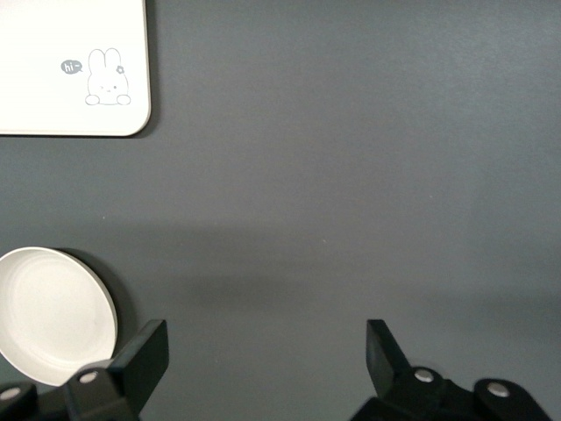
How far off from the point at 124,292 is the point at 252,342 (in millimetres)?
183

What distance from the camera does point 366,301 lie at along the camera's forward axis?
15.74 inches

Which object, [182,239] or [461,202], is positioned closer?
[461,202]

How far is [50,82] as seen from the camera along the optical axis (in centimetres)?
40.8

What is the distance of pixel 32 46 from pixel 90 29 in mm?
80

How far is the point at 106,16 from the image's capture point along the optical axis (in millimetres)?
381

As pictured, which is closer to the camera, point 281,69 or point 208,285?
point 281,69

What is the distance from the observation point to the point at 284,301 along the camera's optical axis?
0.42 metres

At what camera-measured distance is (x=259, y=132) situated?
381 mm

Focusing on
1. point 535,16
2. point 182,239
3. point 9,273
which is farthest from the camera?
point 9,273

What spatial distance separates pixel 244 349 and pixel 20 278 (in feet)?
1.06

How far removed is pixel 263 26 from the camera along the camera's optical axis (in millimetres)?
359

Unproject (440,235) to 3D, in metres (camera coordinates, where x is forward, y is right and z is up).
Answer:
(0.372, 0.174, -0.026)

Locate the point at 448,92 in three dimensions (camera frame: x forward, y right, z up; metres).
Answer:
(0.343, 0.169, 0.122)

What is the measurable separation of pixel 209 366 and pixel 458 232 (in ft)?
1.16

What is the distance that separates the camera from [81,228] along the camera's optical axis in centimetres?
44.2

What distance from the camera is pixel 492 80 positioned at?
1.099 feet

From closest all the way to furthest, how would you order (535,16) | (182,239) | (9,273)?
(535,16) < (182,239) < (9,273)

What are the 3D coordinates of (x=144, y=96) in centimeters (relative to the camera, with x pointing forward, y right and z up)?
(39.2, -16.1, 13.4)

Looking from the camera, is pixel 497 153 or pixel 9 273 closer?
pixel 497 153

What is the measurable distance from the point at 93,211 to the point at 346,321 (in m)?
0.35

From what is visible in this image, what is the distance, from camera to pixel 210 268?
0.42 metres

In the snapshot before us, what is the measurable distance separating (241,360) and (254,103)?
0.32 metres
